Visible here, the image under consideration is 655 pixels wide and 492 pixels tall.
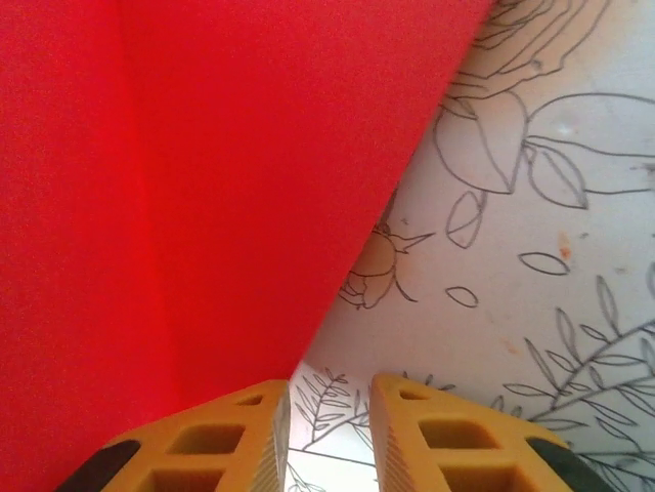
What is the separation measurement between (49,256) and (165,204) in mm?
27

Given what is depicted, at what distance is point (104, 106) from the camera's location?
0.092m

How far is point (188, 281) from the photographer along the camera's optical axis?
0.334 ft

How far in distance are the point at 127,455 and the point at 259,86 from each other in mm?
69

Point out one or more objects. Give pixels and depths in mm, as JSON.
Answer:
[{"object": "floral table", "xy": [553, 256], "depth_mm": 65}]

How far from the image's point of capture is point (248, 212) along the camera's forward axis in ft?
0.299

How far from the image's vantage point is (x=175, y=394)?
11.2 cm

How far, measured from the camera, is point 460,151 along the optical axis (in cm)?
7.0

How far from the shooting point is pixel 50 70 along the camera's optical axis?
8.3 centimetres

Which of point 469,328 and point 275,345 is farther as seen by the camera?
point 275,345

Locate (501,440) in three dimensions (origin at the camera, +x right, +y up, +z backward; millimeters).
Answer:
(28, -30, -63)

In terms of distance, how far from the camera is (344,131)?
0.256 ft

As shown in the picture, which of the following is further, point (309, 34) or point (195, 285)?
point (195, 285)

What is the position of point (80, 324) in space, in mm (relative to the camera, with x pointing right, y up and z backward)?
(-55, -18, -91)

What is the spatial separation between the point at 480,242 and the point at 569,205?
1.5 centimetres

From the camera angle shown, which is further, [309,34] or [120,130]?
[120,130]

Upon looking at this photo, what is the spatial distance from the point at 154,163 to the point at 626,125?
0.304 ft

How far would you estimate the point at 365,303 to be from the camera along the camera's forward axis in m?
0.091
